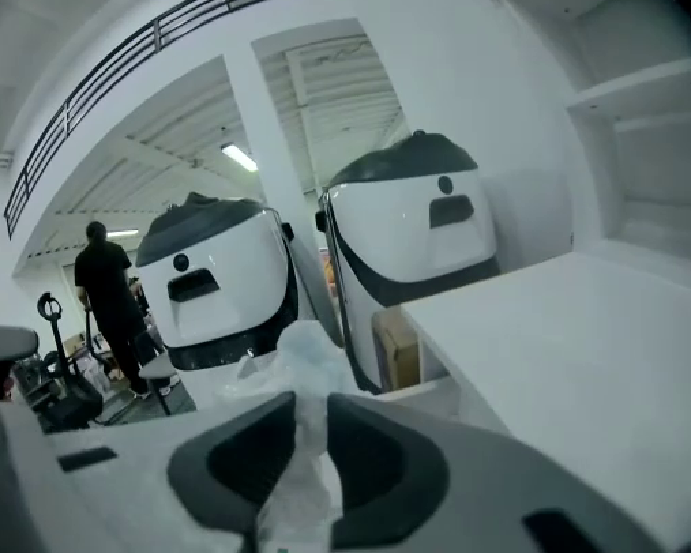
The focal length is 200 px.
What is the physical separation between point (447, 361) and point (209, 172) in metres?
4.07

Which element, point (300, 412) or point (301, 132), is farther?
point (301, 132)

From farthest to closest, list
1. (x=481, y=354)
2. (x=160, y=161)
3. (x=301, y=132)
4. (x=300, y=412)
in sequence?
1. (x=301, y=132)
2. (x=160, y=161)
3. (x=481, y=354)
4. (x=300, y=412)

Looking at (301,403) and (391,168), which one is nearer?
(301,403)

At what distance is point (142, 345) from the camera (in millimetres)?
941

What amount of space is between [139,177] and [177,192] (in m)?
1.07

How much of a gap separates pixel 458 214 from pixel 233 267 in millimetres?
658

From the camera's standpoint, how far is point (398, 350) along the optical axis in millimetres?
293

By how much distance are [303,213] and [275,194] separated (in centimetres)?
20.2

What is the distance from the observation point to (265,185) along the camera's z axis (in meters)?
1.13

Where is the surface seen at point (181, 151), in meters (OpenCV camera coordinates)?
(-2.093, -1.735, 2.025)

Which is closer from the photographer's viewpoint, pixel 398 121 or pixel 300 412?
pixel 300 412

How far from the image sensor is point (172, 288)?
1.569 ft

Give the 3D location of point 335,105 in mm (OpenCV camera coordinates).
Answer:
(-62, -2387, 2460)

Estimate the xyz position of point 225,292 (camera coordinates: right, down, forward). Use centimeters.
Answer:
(-33.4, 4.0, 51.4)

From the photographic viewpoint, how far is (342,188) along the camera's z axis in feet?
2.04

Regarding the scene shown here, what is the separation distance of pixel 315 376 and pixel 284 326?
51.2 centimetres

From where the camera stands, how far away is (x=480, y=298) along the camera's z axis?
0.23m

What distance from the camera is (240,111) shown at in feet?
3.31

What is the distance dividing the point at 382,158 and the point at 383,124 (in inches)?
152.03

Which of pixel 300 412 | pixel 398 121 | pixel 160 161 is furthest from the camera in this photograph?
pixel 398 121

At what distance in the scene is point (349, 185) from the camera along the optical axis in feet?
1.95

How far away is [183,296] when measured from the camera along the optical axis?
0.50 m
